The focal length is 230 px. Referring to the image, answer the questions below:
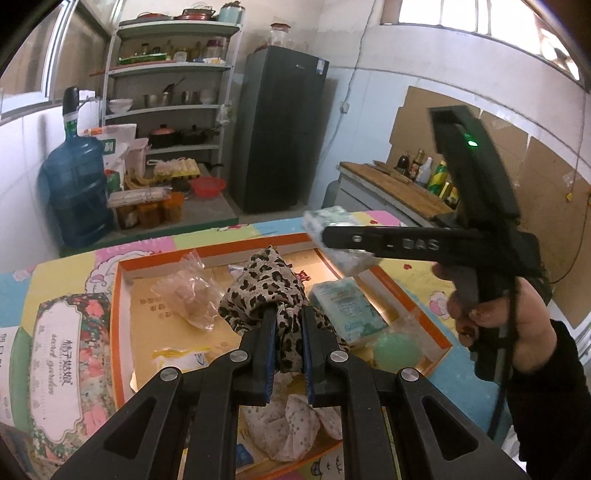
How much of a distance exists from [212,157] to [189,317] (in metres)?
1.933

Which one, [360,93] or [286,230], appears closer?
[286,230]

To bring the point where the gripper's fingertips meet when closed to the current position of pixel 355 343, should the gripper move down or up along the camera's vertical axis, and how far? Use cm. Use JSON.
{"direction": "down", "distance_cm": 4.3}

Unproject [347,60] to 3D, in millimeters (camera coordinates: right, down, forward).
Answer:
(493, -1701, 1434)

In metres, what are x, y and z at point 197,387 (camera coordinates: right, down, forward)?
(-0.032, 0.045, 0.062)

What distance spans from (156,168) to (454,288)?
1.414 metres

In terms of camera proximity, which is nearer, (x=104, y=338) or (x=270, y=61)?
(x=104, y=338)

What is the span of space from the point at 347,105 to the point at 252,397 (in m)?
2.088

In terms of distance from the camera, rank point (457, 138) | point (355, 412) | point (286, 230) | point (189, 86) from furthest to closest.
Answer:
point (189, 86), point (286, 230), point (457, 138), point (355, 412)

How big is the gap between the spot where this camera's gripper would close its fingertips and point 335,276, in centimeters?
17.3

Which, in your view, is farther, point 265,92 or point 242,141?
point 242,141

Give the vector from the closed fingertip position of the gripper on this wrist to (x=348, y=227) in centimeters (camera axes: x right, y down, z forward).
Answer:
(4.7, -5.5, 5.0)

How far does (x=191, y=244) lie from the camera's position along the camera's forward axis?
0.974 ft

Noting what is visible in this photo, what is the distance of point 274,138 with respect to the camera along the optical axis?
1695mm

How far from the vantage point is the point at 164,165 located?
109.4 centimetres

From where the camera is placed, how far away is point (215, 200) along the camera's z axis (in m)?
1.013

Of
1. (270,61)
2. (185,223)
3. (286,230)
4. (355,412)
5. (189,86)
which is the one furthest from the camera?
(189,86)

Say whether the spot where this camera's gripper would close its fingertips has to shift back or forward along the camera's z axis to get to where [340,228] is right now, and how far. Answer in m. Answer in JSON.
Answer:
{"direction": "forward", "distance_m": 0.055}

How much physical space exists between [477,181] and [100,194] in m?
0.990

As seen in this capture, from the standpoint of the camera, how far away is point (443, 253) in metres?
0.111

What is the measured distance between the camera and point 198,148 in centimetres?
159.4

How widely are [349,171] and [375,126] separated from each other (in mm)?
748

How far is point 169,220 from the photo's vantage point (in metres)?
0.809

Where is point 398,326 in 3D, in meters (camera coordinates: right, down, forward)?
(0.097, 0.067, 0.183)

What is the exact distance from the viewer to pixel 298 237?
30.2 centimetres

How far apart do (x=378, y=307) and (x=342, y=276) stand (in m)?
0.065

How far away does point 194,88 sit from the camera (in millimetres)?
1475
